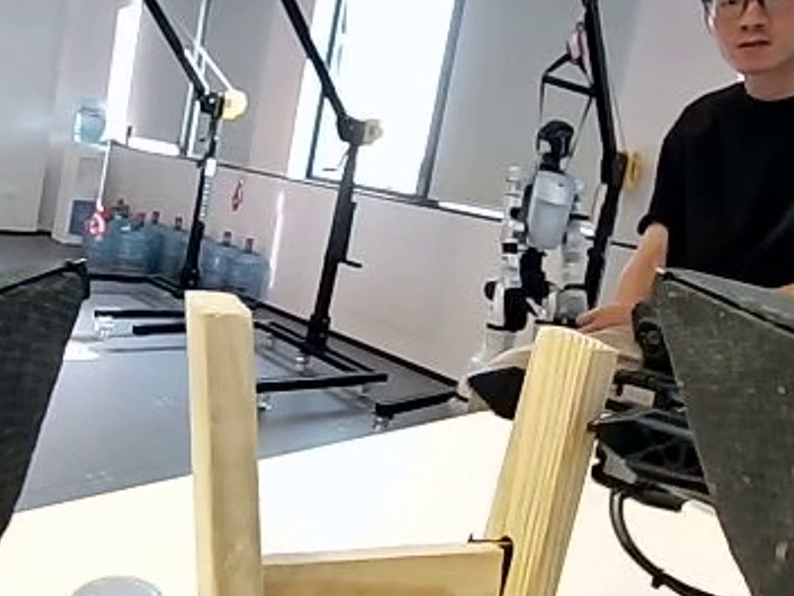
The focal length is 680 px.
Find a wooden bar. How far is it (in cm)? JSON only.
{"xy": [414, 581], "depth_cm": 24.4}
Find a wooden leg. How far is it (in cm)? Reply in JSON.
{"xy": [570, 374], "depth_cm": 26.5}
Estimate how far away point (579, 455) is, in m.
0.26
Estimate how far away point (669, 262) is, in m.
1.26
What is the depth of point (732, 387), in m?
0.08
